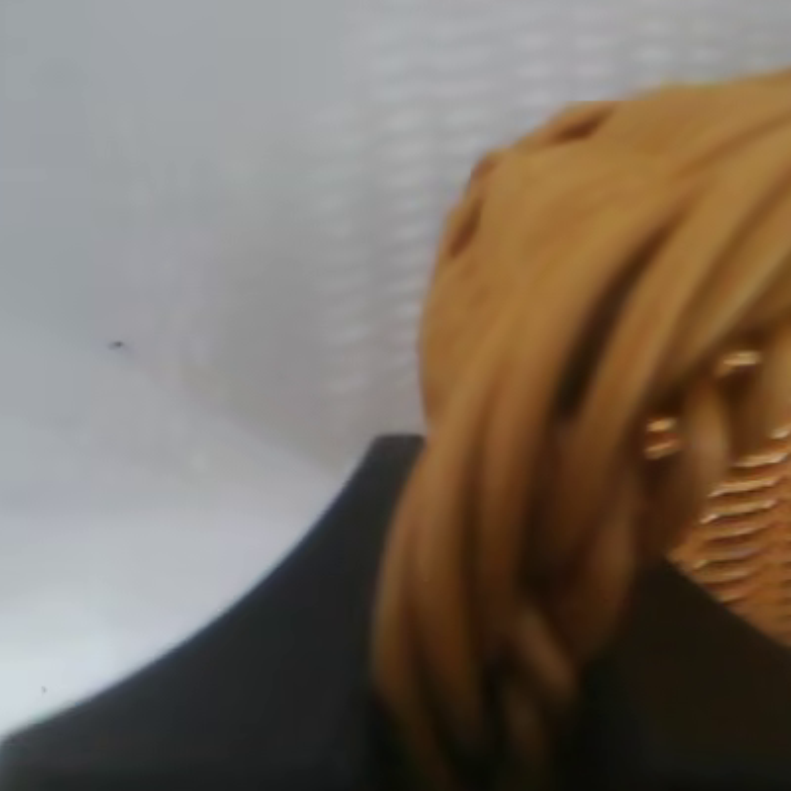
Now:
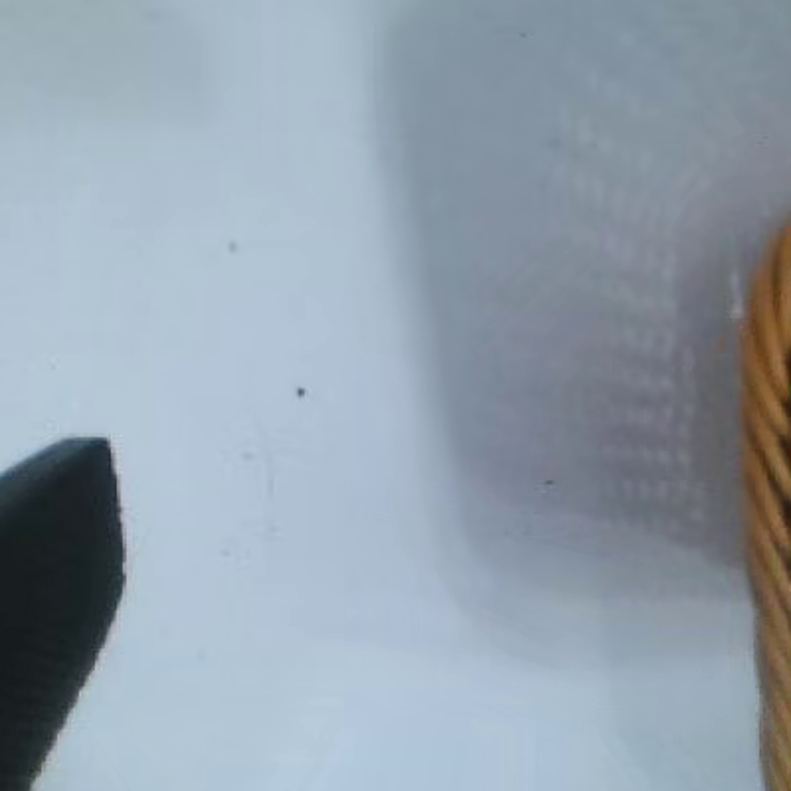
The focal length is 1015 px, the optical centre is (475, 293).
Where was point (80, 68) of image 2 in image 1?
out of view
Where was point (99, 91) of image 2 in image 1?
out of view
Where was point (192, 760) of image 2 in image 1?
out of view
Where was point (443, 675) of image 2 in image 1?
out of view
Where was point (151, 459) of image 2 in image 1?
out of view
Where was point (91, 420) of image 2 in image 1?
out of view
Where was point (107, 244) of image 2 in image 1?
out of view
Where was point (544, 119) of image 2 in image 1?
out of view
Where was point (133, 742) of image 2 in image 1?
out of view
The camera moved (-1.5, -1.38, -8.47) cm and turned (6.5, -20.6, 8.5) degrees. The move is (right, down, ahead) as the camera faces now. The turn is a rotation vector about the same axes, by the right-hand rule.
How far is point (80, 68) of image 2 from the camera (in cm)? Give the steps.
Match in image 1: out of view, so can't triangulate
Depth by eye ≈ 23.1 cm
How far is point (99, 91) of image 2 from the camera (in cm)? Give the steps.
Match in image 1: out of view, so can't triangulate
Depth by eye ≈ 23.3 cm
